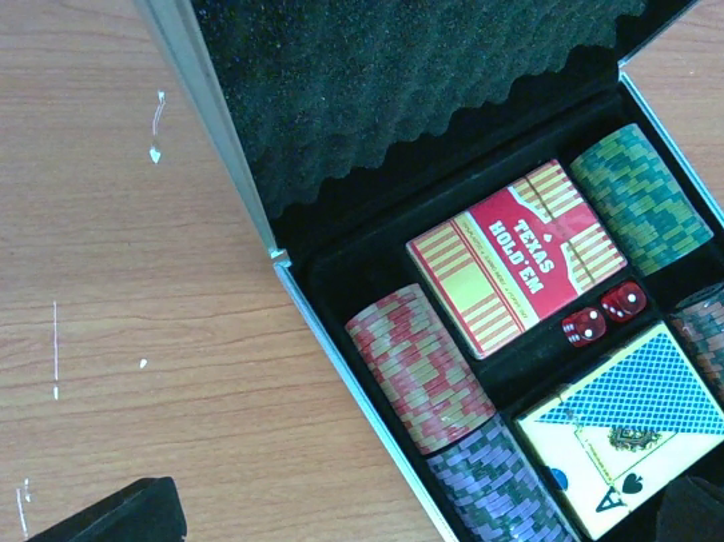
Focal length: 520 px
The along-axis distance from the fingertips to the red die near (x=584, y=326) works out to 0.167 m.
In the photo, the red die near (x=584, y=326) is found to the right of the gripper.
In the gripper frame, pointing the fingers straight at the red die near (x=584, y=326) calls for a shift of 0.083 m right and 0.041 m down.
